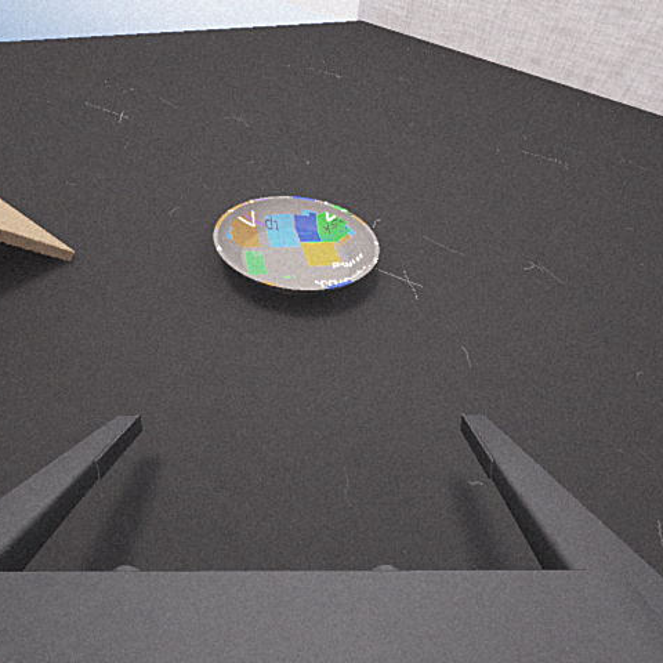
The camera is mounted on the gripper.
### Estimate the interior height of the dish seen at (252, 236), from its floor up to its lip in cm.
approximately 1.4 cm

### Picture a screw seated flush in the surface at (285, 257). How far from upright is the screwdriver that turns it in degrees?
approximately 0°

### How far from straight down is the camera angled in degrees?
approximately 46°

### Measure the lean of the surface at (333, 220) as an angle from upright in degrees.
approximately 42°

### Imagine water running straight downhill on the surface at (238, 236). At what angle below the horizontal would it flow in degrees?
approximately 44°

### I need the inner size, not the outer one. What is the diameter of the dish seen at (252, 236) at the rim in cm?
approximately 8.7 cm

